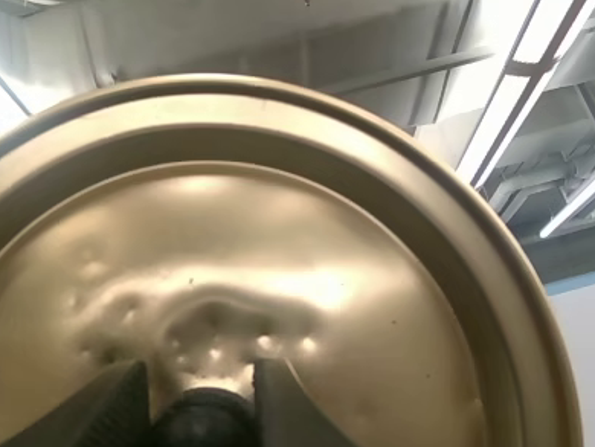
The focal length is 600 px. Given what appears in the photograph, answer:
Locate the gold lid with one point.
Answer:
(225, 235)

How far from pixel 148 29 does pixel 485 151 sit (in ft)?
5.630

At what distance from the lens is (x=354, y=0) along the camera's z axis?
2022 millimetres

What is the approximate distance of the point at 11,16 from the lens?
6.936 feet

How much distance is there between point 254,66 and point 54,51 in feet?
2.306

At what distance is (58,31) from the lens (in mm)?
2021

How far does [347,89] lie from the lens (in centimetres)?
242.3

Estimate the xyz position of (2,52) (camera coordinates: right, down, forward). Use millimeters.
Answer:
(-1015, -588, 1984)

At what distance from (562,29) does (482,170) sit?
113.3cm

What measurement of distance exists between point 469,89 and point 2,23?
1897mm

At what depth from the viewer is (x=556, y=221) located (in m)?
4.750

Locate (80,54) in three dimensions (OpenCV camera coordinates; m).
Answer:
(-0.757, -0.589, 2.028)

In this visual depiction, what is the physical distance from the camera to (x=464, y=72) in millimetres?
2499

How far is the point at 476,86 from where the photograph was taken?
8.607ft

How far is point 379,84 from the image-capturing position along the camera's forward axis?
244.5 cm
